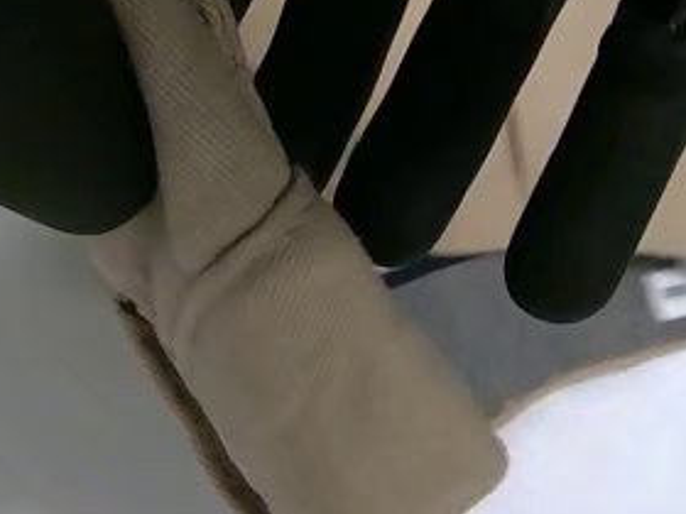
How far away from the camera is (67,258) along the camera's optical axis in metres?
0.203

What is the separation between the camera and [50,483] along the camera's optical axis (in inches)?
7.20

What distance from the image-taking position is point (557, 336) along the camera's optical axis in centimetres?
28.5

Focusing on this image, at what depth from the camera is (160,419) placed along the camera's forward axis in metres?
0.201

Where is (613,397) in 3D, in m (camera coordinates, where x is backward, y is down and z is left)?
(-0.292, 0.042, -0.080)

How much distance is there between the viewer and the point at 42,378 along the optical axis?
0.623 ft

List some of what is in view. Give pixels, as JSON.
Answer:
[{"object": "waistband", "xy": [300, 400]}]

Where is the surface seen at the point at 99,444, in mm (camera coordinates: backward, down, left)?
(-191, 38, 49)

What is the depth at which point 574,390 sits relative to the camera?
0.283 metres

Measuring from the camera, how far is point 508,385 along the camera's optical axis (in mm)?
266

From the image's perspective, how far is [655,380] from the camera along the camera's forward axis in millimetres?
308
